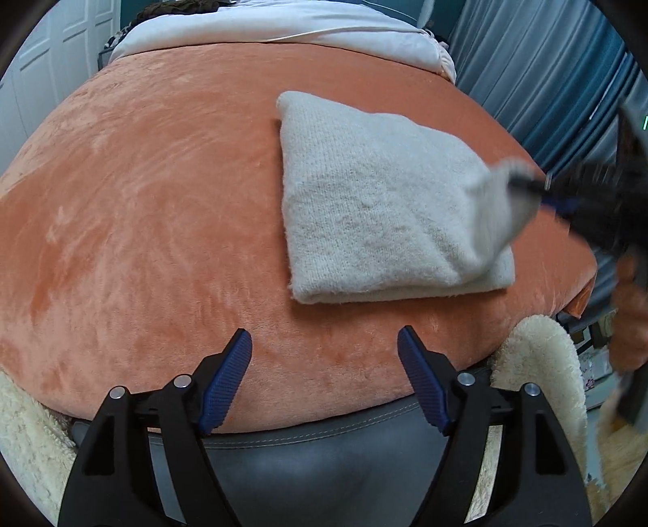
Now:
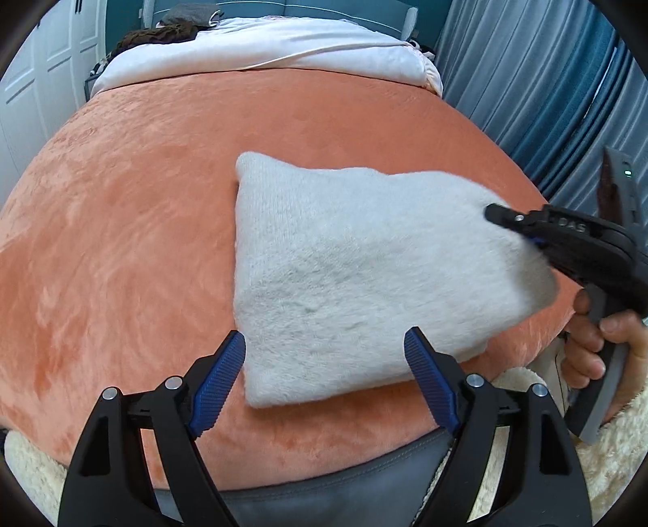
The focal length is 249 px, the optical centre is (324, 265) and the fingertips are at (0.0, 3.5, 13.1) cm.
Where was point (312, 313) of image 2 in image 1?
[368, 209]
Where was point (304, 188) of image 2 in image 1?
[353, 116]
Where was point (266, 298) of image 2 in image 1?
[326, 190]
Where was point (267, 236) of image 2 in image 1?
[326, 143]
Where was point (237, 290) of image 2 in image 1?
[290, 187]
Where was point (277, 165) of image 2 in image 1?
[322, 99]
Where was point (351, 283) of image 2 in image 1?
[398, 194]
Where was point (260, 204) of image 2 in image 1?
[314, 121]
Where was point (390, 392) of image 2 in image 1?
[433, 307]
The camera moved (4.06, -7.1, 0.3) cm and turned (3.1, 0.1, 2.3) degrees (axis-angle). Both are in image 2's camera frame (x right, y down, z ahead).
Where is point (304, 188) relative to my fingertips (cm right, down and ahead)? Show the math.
Same point in image 1: (353, 116)
Lens distortion: too large to triangulate
Depth ≈ 23.0 cm
Right of the camera ≈ -2.0 cm
Down from the camera ≈ -7.4 cm
From the fingertips = (right, down, depth) - fingertips = (-2.0, -7.4, 23.0) - (0.0, 3.5, 13.1) = (-2.0, -10.9, 9.9) cm
If I closed now, would that point be between the fingertips? no
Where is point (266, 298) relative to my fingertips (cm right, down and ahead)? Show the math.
Same point in image 1: (326, 190)
Lens distortion: small
With the camera's turn undone = (326, 190) rotated by (-3.1, -0.1, -2.3) degrees = (323, 204)
Shift in y = 204 - 298 = -94 px
Pixels from centre = 204 - 265 = -61 px
Depth = (focal length * move down - pixels from centre * move ahead) / shift = (249 * (-7.1) - (-61) * 0.3) / (-94) = (-1767.9 - (-18.3)) / (-94) = -1749.6 / (-94) = 18.6 cm
Right of the camera ≈ -4.5 cm
Down from the camera ≈ 2.5 cm
From the fingertips = (right, down, depth) - fingertips = (-4.5, 2.5, 18.6) - (0.0, 3.5, 13.1) = (-4.5, -1.0, 5.5) cm
If I closed now, would that point be between the fingertips? no
